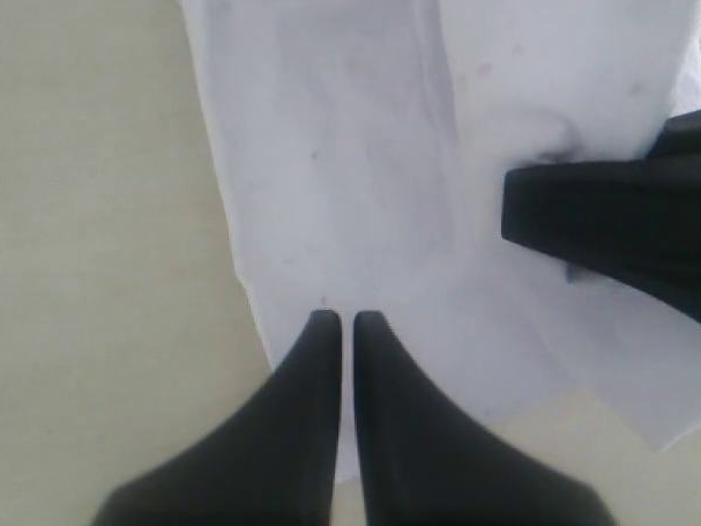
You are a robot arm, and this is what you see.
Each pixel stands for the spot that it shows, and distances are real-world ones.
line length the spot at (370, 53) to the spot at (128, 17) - 4 inches
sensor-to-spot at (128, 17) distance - 9 inches
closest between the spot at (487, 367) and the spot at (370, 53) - the spot at (370, 53)
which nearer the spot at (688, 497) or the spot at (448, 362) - the spot at (448, 362)
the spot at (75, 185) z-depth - 9 inches
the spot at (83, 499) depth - 10 inches
